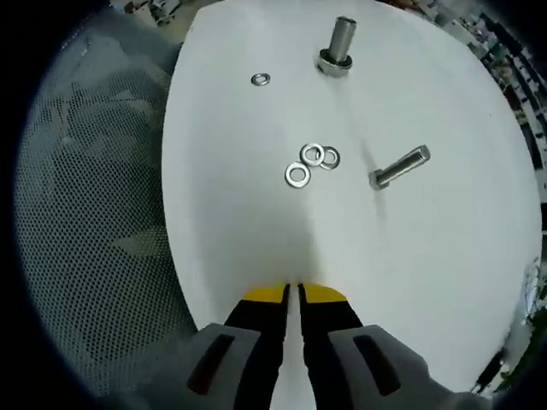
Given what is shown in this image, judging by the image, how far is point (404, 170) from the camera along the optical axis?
0.095 meters

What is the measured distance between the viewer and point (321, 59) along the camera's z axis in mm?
135

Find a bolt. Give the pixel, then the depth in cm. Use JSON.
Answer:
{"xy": [400, 167], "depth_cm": 9.7}

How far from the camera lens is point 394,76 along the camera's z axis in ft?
0.502

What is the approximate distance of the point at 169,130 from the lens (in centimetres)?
14.5

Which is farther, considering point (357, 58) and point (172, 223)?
point (357, 58)

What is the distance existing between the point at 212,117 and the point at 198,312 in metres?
0.175

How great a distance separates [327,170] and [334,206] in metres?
0.028

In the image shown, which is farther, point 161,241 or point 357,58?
point 357,58

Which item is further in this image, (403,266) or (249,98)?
(249,98)

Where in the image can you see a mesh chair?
[85, 213]

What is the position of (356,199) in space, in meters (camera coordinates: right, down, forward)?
(0.054, -0.004, 0.133)

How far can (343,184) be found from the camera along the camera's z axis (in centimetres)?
13.4

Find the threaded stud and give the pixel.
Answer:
(338,43)

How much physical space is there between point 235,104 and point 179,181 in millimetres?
87

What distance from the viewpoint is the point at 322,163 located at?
13.7cm

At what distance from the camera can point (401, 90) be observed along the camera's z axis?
149 mm

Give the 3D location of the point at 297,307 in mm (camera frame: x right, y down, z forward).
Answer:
(9, 78, 122)

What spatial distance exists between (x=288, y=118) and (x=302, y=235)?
9.8cm

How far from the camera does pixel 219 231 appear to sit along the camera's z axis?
131 millimetres
